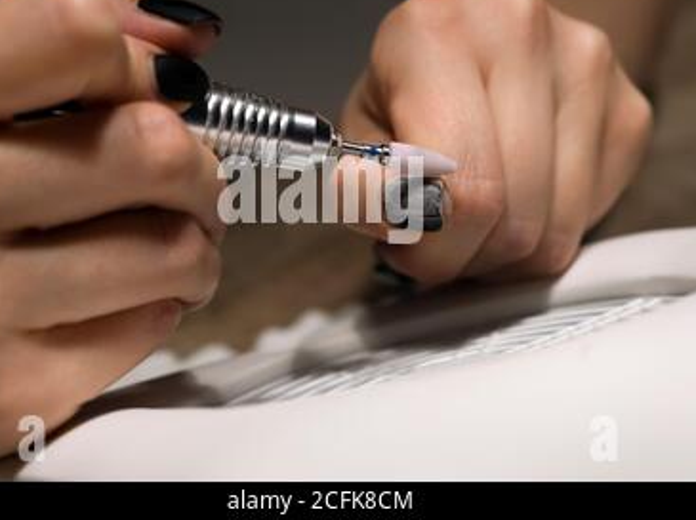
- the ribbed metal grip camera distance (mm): 360
